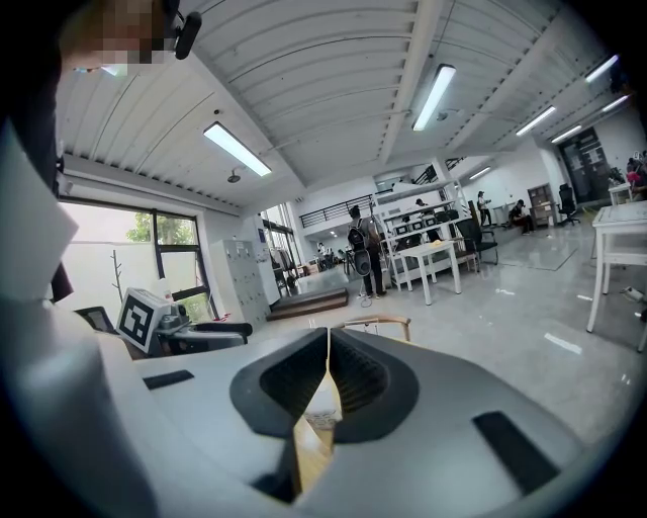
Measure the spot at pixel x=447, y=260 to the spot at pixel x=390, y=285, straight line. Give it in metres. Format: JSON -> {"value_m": 1.374}
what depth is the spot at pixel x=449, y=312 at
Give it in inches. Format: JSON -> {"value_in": 58.9}
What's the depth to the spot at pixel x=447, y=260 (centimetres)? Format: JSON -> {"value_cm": 281.7}
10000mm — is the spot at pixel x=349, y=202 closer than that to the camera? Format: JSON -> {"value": true}
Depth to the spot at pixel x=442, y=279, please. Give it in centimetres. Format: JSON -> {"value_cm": 246.7}
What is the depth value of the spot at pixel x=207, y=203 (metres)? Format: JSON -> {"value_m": 2.683}
